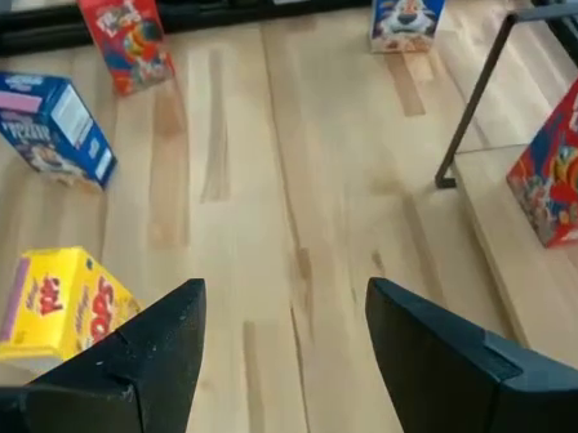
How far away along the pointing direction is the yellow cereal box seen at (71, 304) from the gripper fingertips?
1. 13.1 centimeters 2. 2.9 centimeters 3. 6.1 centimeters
1.
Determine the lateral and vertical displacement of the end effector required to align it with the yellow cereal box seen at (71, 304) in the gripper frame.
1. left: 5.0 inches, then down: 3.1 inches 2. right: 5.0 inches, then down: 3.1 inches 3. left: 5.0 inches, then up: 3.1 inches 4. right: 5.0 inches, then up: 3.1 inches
1.
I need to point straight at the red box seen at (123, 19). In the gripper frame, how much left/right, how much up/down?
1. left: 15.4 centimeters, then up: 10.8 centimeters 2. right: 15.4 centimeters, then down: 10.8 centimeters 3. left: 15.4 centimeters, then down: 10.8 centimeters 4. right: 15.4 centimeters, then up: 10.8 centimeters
1.
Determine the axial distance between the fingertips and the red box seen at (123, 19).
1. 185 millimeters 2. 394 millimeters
2.
